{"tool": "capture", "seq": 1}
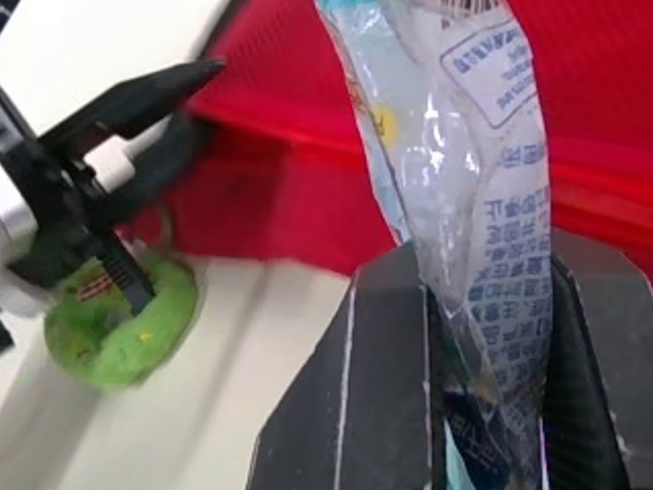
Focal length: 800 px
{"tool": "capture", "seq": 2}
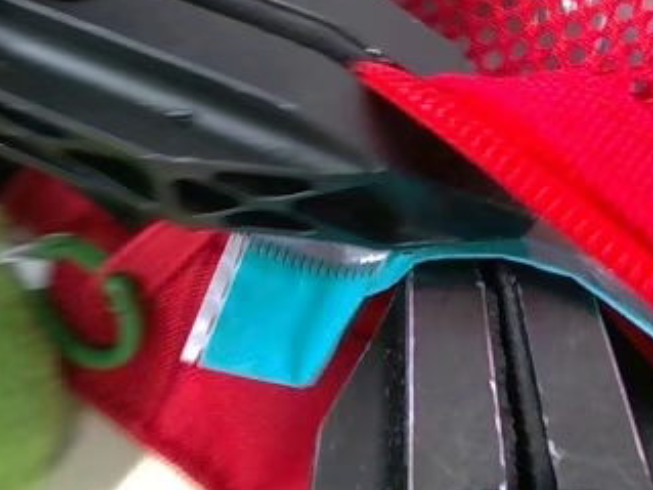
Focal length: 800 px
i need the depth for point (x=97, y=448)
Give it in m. 0.133 metres.
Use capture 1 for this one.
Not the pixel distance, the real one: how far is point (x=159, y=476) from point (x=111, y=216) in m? 0.094 metres.
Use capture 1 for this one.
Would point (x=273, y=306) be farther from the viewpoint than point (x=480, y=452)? Yes.
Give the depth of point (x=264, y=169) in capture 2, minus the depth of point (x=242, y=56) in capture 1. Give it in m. -0.262 metres.
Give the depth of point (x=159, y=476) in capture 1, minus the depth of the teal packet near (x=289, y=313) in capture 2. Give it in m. 0.195 metres.
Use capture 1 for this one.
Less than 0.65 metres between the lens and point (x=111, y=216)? Yes.
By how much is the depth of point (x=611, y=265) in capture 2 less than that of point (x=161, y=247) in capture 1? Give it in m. 0.271 metres.
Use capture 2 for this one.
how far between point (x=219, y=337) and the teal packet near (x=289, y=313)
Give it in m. 0.009 metres.
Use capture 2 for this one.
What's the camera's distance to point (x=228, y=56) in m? 0.078 metres.
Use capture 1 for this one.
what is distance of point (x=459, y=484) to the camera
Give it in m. 0.081 metres.
